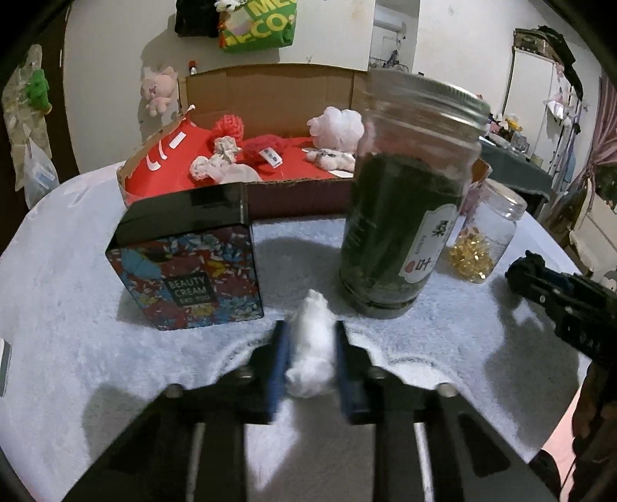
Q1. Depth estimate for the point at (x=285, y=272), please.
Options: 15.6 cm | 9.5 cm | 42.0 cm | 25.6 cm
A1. 15.6 cm

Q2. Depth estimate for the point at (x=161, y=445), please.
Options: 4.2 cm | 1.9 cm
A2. 4.2 cm

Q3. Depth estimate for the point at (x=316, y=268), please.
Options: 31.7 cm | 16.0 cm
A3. 16.0 cm

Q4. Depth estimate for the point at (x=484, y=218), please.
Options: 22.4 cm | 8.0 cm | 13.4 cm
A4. 13.4 cm

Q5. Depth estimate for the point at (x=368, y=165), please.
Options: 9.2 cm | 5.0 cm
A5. 9.2 cm

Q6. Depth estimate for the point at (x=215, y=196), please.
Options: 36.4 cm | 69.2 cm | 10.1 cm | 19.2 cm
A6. 10.1 cm

